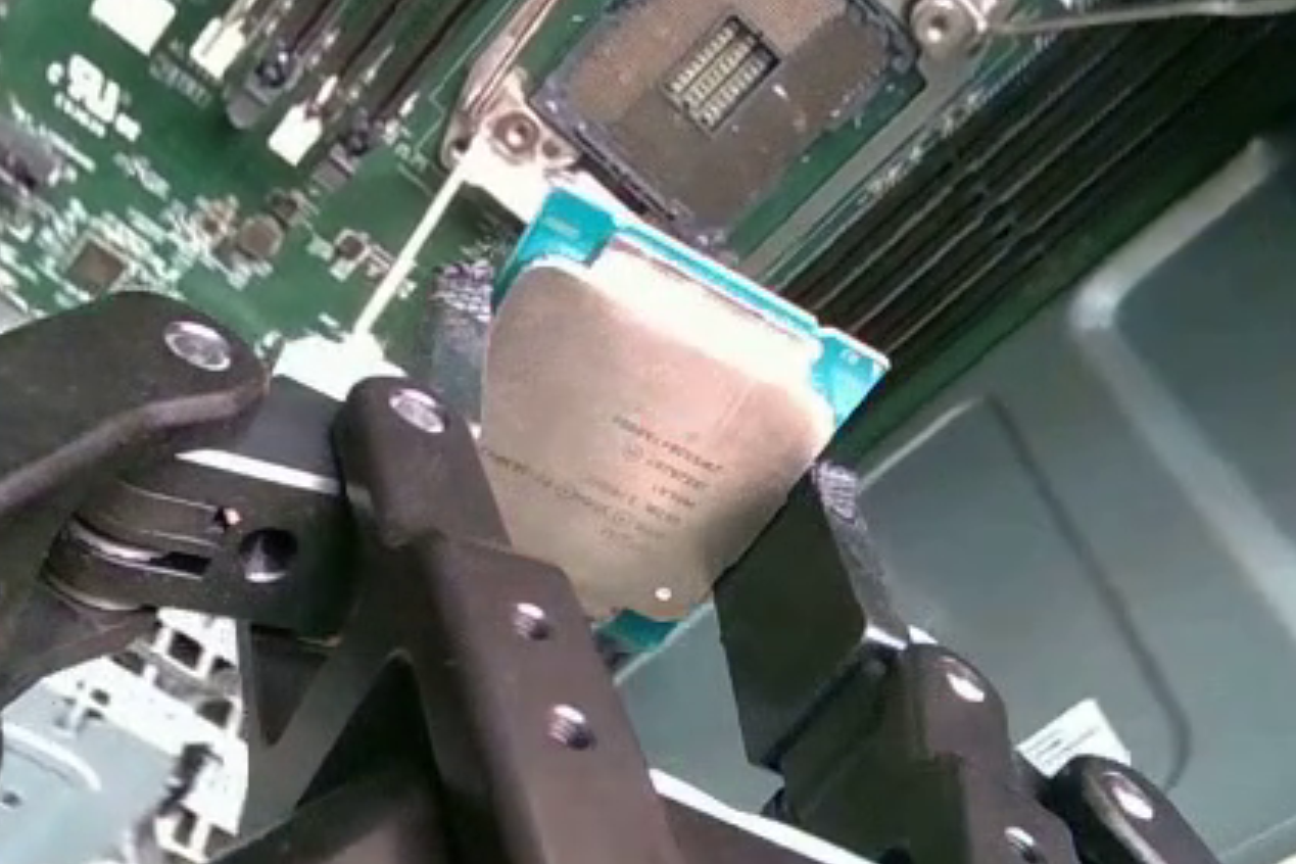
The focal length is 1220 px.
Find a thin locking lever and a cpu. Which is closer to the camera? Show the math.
Thin locking lever: at (1220, 7), depth: about 22.3 cm
Cpu: at (651, 461), depth: about 14.6 cm
Comparison: 14.6 < 22.3
Closer: cpu
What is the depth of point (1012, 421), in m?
0.260
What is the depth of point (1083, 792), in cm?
11.3
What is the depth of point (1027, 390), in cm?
26.2
